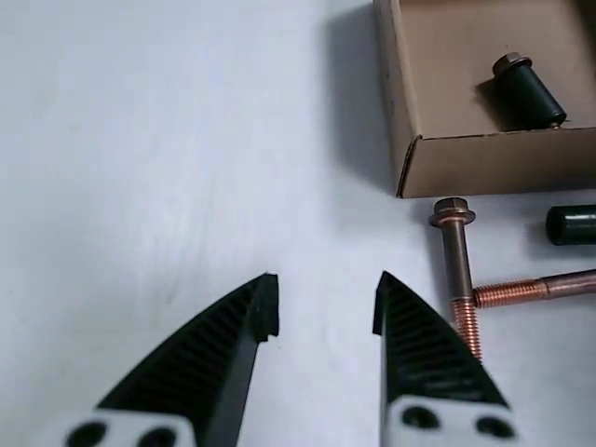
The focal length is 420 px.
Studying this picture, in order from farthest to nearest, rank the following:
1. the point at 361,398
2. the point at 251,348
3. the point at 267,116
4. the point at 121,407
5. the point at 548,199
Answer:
the point at 267,116, the point at 548,199, the point at 361,398, the point at 251,348, the point at 121,407

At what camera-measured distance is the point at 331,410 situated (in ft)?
0.59

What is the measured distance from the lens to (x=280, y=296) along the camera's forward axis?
0.668 feet

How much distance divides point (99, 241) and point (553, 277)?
22.4cm

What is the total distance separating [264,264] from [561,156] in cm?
14.7

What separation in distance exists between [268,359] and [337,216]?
0.262ft

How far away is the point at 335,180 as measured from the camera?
232 millimetres

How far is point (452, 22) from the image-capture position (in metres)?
0.28

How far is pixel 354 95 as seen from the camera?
0.26 m

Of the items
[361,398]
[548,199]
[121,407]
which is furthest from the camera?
[548,199]

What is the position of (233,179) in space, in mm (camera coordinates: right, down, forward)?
(-37, -25, 238)

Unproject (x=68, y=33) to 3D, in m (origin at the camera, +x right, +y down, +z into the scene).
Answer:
(-0.169, -0.139, 0.309)

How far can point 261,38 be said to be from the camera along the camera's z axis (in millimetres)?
290

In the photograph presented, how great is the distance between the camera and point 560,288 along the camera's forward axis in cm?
18.4

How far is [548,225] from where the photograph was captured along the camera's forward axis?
0.660ft

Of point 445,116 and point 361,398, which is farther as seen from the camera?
point 445,116

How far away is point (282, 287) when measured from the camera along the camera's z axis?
0.675 ft

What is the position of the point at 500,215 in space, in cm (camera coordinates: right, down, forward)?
(10.2, -0.4, 21.4)

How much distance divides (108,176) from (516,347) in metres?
0.23

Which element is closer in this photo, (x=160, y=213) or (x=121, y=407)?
(x=121, y=407)

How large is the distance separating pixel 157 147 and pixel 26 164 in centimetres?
8.1

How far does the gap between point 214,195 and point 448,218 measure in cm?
12.3
